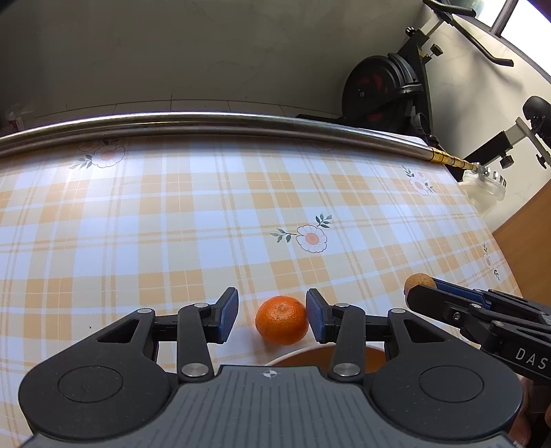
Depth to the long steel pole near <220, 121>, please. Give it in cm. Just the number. 26.8
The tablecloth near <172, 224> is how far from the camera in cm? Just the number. 20.2
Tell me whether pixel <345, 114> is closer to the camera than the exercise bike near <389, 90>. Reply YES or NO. NO.
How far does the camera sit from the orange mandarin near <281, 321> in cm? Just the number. 15.7
